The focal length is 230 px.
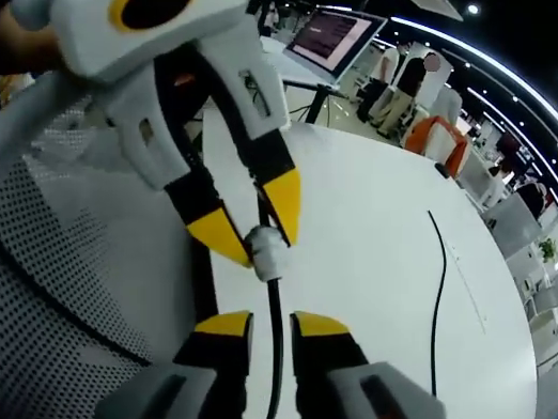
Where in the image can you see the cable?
(275, 361)

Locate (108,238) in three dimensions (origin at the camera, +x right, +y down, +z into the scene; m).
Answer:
(-0.222, 0.037, 0.231)

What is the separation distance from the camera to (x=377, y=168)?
606 mm

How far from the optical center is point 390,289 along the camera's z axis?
12.77 inches

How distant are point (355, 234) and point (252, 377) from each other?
11.31 inches

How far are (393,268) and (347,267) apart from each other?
0.349ft

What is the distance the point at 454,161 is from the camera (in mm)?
1858

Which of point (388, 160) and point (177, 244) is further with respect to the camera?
point (388, 160)

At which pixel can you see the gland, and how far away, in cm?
[265,250], 12.7 cm

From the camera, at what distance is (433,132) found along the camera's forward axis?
6.001ft

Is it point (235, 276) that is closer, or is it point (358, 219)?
point (235, 276)

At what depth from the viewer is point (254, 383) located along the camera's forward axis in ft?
0.602

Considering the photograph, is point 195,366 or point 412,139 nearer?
point 195,366

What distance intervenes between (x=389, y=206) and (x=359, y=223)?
138mm

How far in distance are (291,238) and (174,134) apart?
87 millimetres

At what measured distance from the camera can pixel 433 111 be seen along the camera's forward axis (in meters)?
2.499

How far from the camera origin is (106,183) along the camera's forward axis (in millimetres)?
282

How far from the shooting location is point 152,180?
95mm

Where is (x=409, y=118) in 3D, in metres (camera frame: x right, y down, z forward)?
(2.372, -1.659, 3.341)
